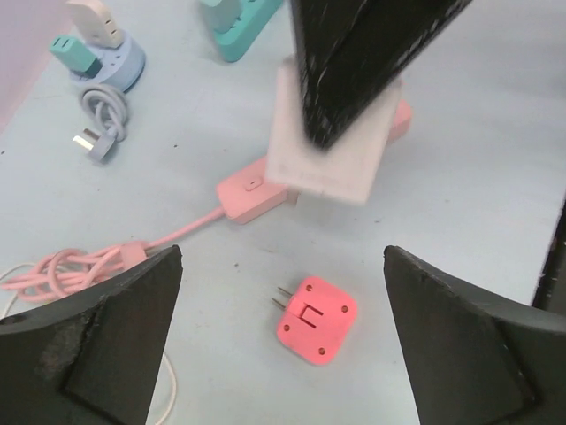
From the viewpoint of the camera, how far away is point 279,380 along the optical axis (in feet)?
0.997

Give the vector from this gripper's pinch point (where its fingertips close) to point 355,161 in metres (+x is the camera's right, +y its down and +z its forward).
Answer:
(0.034, -0.042, 0.010)

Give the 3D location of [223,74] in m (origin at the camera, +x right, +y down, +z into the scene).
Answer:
(-0.079, -0.176, 0.432)

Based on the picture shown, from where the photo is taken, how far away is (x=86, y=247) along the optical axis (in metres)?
0.409

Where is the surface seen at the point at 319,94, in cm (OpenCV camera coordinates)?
(1.4, -4.9, 13.9)

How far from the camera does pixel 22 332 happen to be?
6.5 centimetres

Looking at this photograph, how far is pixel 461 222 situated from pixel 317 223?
0.129 m

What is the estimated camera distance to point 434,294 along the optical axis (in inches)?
3.86

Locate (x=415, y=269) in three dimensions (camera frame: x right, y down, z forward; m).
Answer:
(0.043, 0.018, 0.115)

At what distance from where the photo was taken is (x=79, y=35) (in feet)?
1.789

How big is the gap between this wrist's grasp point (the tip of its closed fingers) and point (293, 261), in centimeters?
18.6

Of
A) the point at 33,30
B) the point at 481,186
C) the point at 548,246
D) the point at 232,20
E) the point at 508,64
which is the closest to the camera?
the point at 548,246

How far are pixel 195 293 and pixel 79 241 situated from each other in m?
0.177

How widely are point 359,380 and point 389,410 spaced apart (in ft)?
0.102

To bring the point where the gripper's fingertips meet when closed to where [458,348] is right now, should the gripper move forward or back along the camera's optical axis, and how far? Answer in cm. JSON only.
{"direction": "back", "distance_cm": 6.4}

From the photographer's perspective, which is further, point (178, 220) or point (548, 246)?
point (178, 220)

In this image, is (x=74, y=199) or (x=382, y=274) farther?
(x=74, y=199)

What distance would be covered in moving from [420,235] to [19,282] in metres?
0.431

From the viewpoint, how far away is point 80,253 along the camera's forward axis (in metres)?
0.394

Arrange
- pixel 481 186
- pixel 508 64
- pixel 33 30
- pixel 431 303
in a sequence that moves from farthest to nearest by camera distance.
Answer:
pixel 33 30, pixel 508 64, pixel 481 186, pixel 431 303

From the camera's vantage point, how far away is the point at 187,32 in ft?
1.560

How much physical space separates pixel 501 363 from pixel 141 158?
1.421ft

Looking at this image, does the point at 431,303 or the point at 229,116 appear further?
the point at 229,116

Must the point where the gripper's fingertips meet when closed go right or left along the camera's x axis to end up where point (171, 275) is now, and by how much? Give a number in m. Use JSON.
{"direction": "left", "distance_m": 0.044}

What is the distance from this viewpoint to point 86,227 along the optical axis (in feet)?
1.372

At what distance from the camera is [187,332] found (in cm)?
34.0

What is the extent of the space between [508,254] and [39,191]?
551mm
